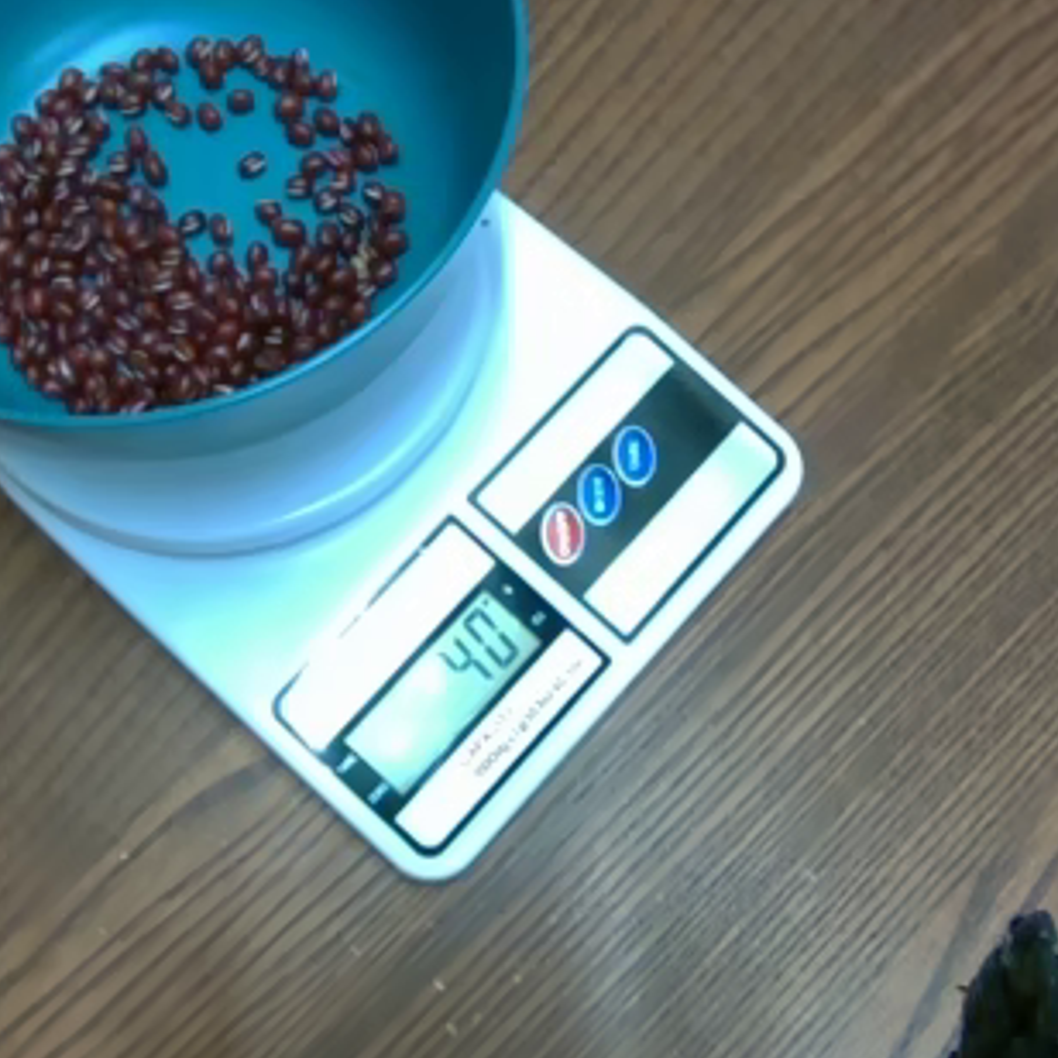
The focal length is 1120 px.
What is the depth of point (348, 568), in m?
0.281
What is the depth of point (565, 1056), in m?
0.274
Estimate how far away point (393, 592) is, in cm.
28.1
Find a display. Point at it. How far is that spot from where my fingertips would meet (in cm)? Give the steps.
Where the fingertips would meet: pixel (441, 997), depth ≈ 9.5 cm
Display: pixel (465, 668), depth ≈ 27.9 cm
Forward = object depth - fingertip depth = 27.9 - 9.5 = 18.4 cm
Right of the fingertips ≈ 0.4 cm
Down from the fingertips ≈ -1.7 cm
Total distance = √(forward² + right² + down²) = √(18.4² + 0.4² + (-1.7)²) = 18.5 cm
